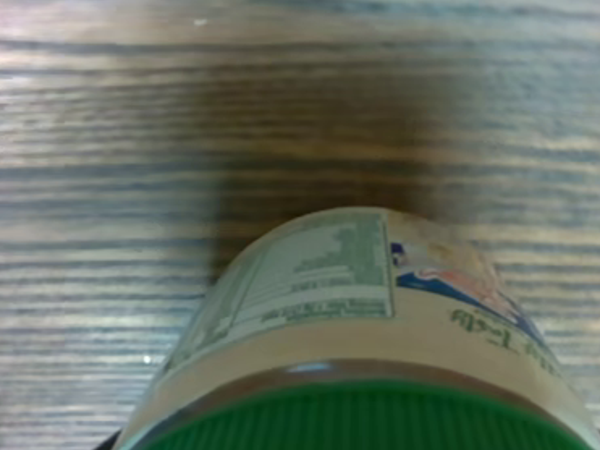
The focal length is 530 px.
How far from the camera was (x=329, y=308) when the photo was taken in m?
0.068

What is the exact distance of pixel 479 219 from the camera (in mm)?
103

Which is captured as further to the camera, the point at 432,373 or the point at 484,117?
the point at 484,117

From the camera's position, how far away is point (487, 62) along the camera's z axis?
0.094m

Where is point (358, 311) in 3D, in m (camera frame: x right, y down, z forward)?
(0.008, 0.011, 0.067)

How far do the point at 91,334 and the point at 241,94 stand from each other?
0.204 feet

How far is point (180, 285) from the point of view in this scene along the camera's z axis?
115 mm

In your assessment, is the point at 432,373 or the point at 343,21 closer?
the point at 432,373

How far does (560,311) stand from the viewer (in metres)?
0.108

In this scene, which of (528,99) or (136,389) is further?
(136,389)

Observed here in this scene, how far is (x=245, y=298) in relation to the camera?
78 mm

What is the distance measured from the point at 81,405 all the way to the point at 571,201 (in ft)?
0.385

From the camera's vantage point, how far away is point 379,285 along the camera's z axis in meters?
0.072

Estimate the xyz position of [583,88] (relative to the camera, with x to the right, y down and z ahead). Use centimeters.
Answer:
(5.4, -2.6, 9.4)

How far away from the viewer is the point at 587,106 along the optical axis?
0.310ft

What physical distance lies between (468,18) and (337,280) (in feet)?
0.180

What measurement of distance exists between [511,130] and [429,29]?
0.97 inches
